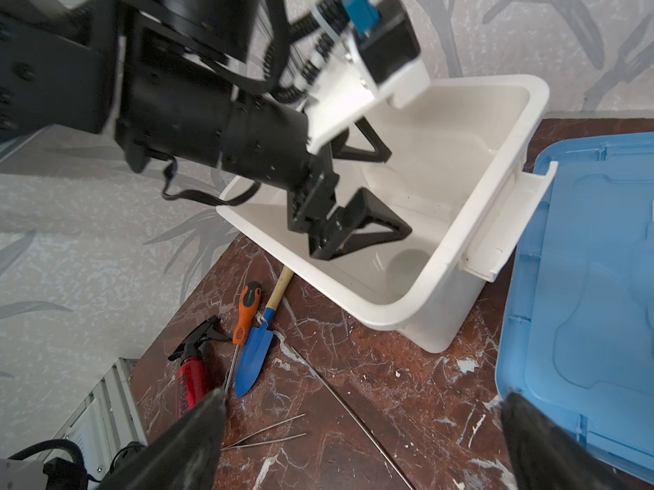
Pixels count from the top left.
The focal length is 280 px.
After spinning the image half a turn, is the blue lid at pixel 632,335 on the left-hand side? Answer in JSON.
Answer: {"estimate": "yes"}
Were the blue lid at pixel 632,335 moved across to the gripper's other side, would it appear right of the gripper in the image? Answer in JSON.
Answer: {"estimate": "no"}
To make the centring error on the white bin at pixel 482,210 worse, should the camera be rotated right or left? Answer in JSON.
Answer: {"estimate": "left"}
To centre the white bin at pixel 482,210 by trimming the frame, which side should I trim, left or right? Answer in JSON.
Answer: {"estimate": "left"}
